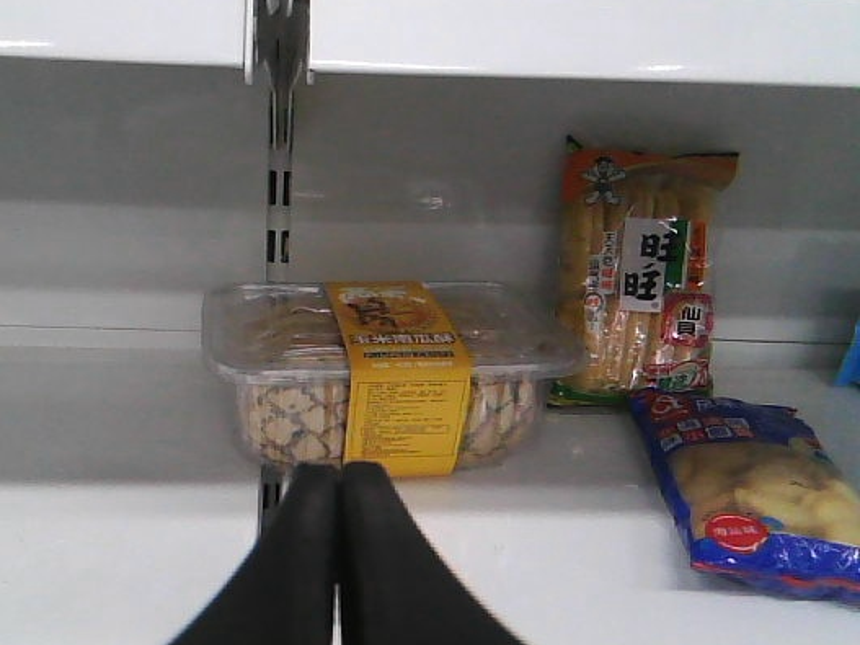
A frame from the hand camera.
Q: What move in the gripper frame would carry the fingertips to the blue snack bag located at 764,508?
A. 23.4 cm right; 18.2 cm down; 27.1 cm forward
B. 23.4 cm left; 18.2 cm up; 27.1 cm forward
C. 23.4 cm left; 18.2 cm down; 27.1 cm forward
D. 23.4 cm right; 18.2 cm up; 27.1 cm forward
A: A
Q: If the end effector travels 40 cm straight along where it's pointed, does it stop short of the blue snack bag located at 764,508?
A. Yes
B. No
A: B
